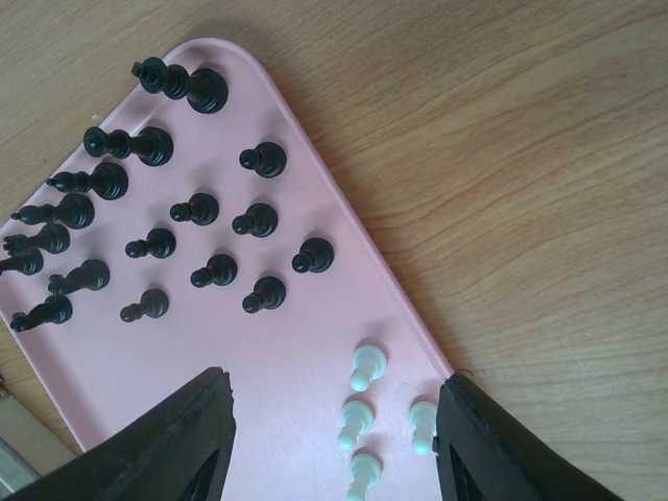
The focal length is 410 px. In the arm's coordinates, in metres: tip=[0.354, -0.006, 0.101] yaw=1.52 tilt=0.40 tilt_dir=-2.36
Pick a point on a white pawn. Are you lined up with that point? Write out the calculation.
White pawn: pixel (370, 360)
Where the gripper would land: (396, 300)
Error right in the picture ~ -0.011 m
Error up in the picture ~ -0.031 m
Picture right, in the arm's axes = (cos(yaw), sin(yaw)) = (cos(1.52), sin(1.52)) = (0.051, 0.999)
Picture up, in the arm's axes = (-sin(yaw), cos(yaw)) = (-0.999, 0.051)
Move = error right * picture right + error up * picture up = -0.011 * (0.051, 0.999) + (-0.031) * (-0.999, 0.051) = (0.030, -0.013) m
New position = tip + move = (0.354, -0.006) + (0.030, -0.013) = (0.384, -0.019) m
Length of the move = sqrt(0.030**2 + (-0.013)**2) = 0.033 m
Lined up (within 0.02 m)? 0.033 >= 0.02, so no
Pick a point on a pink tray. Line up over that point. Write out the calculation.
Pink tray: pixel (105, 370)
Where the gripper would land: (396, 300)
Error right in the picture ~ -0.173 m
Error up in the picture ~ -0.065 m
Picture right, in the arm's axes = (cos(yaw), sin(yaw)) = (cos(1.52), sin(1.52)) = (0.051, 0.999)
Picture up, in the arm's axes = (-sin(yaw), cos(yaw)) = (-0.999, 0.051)
Move = error right * picture right + error up * picture up = -0.173 * (0.051, 0.999) + (-0.065) * (-0.999, 0.051) = (0.056, -0.176) m
New position = tip + move = (0.354, -0.006) + (0.056, -0.176) = (0.410, -0.182) m
Length of the move = sqrt(0.056**2 + (-0.176)**2) = 0.185 m
Already lined up (within 0.02 m)? 0.185 >= 0.02, so no
